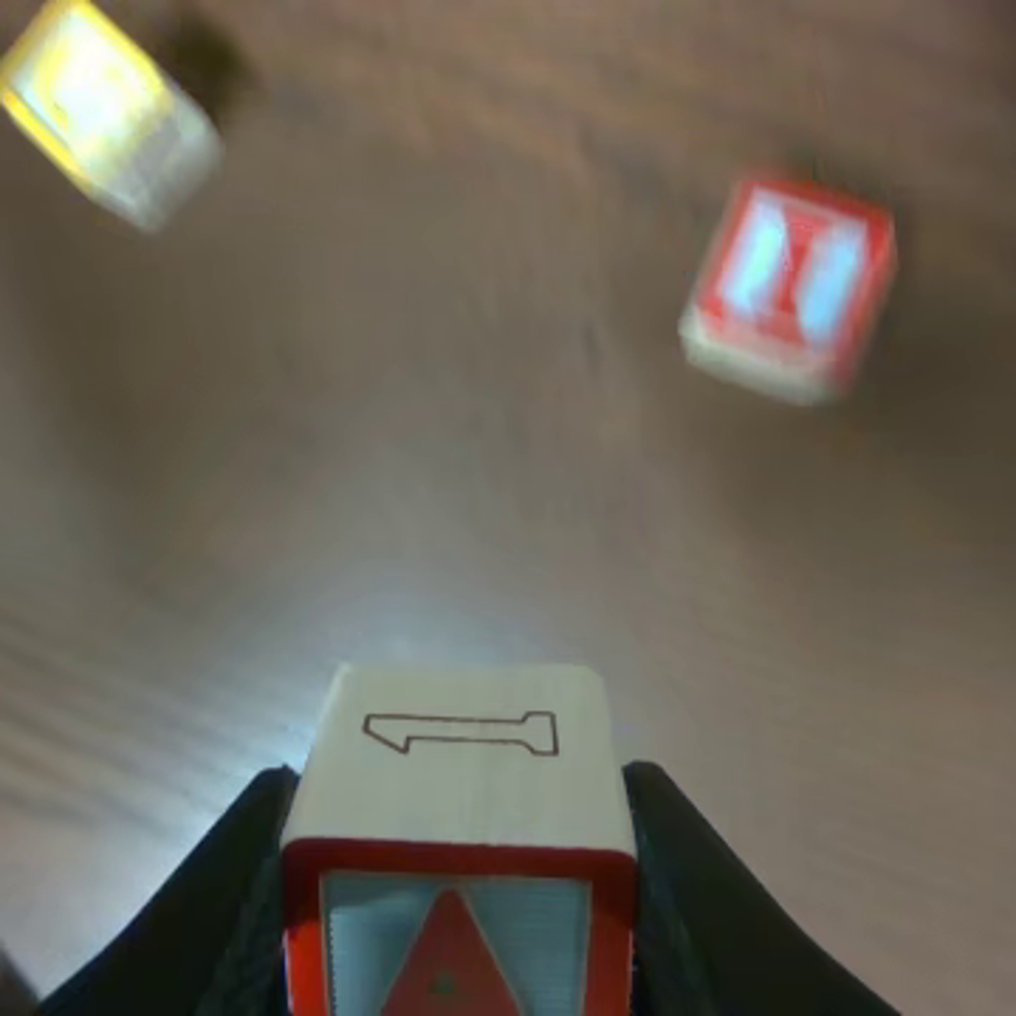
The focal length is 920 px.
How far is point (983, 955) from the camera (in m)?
0.20
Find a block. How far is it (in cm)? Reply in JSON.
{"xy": [461, 865], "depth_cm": 7.0}
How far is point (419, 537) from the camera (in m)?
0.22
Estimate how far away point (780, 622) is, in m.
0.20
